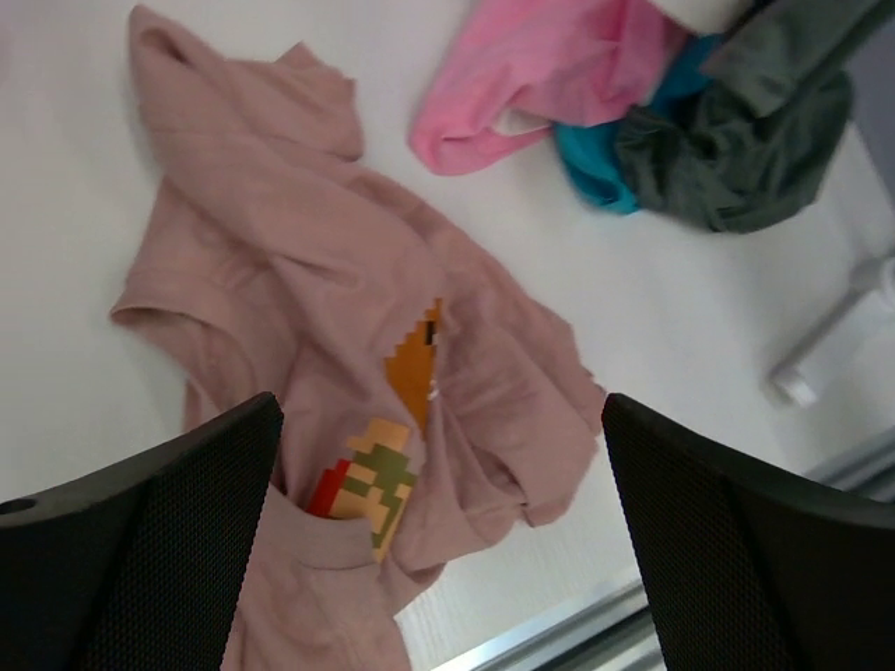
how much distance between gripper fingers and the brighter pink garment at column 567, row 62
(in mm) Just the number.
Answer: 318
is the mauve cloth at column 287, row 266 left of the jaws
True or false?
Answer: True
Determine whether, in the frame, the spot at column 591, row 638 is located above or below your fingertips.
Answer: Below
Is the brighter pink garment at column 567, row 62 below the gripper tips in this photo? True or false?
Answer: False
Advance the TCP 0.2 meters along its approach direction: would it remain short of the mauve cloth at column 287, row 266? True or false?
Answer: False
